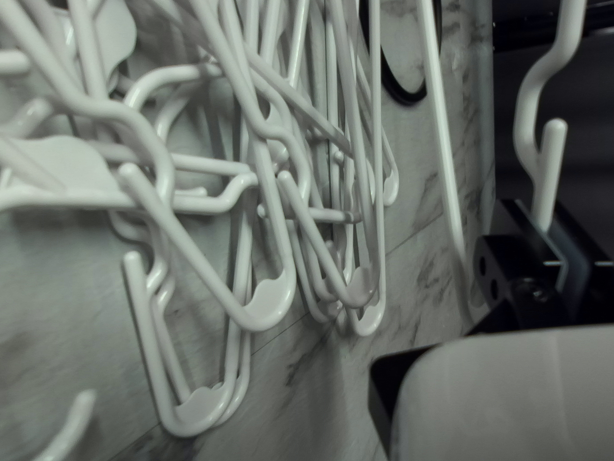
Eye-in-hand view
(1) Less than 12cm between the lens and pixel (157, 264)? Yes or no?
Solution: No.
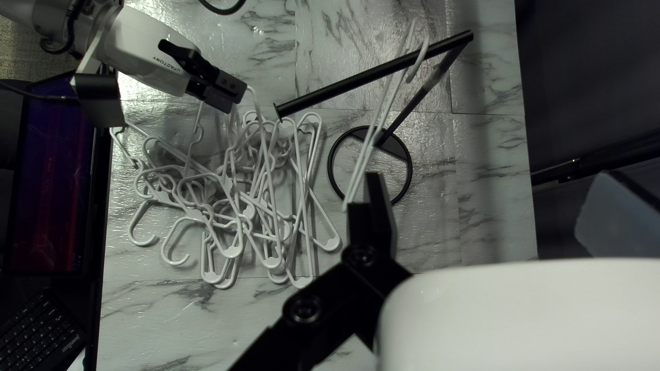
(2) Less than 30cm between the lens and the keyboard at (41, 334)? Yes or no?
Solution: No.
